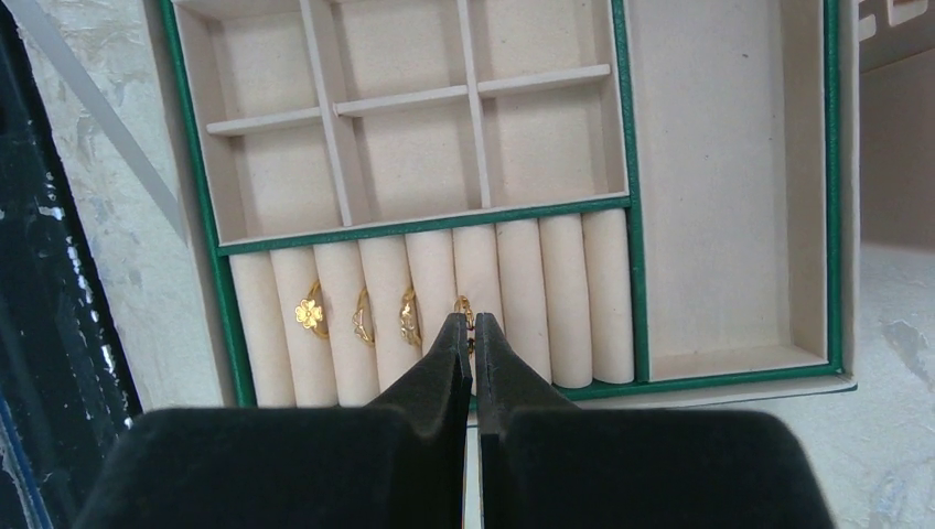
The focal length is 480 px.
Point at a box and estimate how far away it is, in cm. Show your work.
Location: (572, 162)
Edges: (200, 202), (857, 202)
Apparent size = 857 - 200 = 657 px
Real size: about 21.8 cm
Distance = focal length * real size / apparent size = 480 * 21.8 / 657 = 15.9 cm
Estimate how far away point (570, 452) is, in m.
0.032
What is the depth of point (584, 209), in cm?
16.0
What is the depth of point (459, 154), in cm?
17.6
